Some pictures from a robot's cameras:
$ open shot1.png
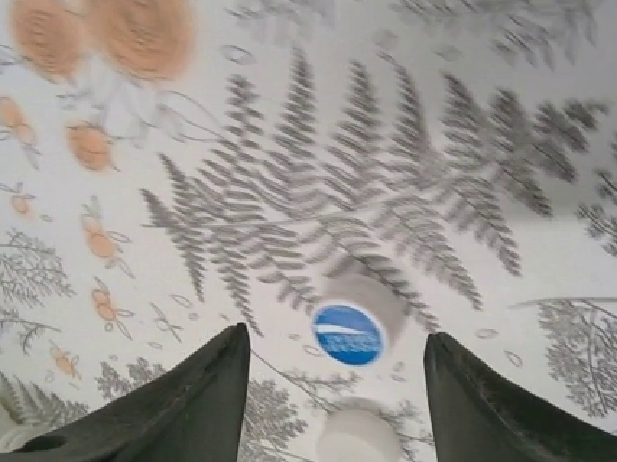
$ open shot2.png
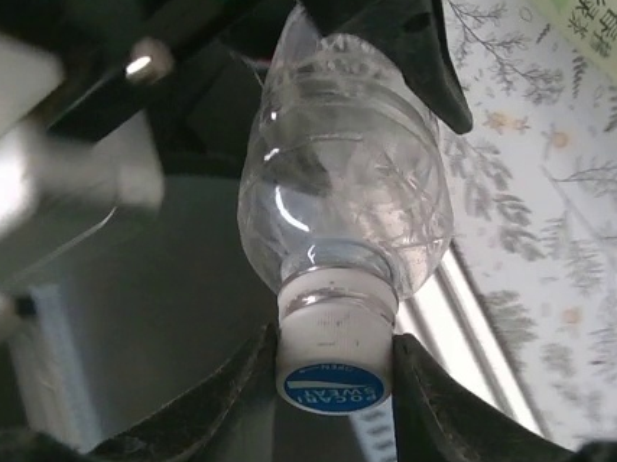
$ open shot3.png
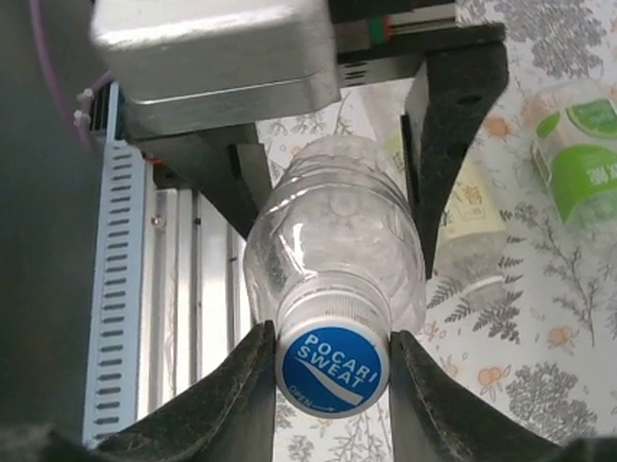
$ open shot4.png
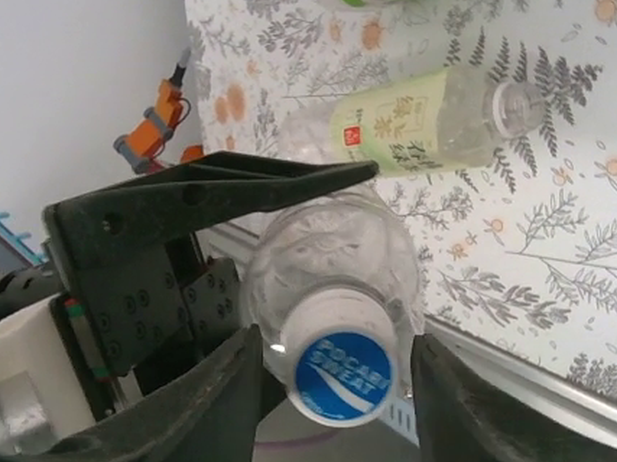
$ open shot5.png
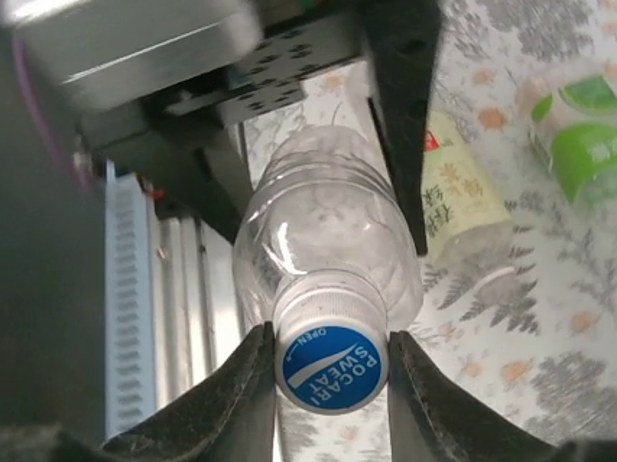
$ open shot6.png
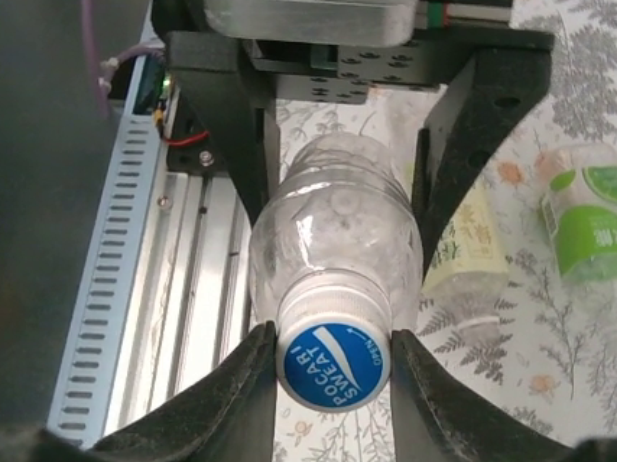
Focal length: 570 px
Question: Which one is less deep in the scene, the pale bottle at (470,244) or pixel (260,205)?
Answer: Pixel (260,205)

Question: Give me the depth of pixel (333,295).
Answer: 14.4 centimetres

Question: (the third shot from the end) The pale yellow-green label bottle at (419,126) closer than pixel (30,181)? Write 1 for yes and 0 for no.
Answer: 1

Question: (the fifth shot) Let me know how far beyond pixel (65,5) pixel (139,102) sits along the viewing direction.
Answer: 6.3 centimetres

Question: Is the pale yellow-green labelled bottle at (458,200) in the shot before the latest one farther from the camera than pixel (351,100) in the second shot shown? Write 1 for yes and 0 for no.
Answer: 1

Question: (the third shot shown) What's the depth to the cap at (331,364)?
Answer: 13.8 centimetres

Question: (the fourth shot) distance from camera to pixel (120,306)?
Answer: 19.8 centimetres

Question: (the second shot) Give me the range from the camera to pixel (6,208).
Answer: 7.9 centimetres

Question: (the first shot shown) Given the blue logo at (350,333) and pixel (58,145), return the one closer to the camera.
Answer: The blue logo at (350,333)

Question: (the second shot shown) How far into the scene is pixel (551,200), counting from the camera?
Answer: 34.0 centimetres

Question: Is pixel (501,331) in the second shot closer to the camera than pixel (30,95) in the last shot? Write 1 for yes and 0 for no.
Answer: 1

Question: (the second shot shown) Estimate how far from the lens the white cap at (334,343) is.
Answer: 12.9 centimetres

